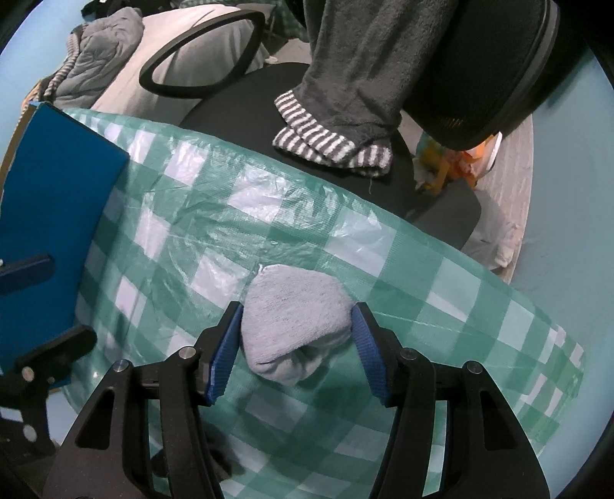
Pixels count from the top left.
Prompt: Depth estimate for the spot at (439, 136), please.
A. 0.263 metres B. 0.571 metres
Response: A. 0.263 metres

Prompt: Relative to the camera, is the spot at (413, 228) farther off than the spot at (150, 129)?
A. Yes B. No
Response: B. No

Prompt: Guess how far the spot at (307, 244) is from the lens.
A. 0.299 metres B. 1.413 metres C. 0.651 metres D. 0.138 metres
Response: D. 0.138 metres

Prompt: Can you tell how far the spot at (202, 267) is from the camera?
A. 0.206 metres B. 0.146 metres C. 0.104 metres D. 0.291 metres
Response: B. 0.146 metres

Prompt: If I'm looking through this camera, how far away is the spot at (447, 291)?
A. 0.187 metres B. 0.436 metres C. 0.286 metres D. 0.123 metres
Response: D. 0.123 metres

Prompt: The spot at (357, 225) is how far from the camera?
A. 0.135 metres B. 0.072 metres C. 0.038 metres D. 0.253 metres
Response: A. 0.135 metres

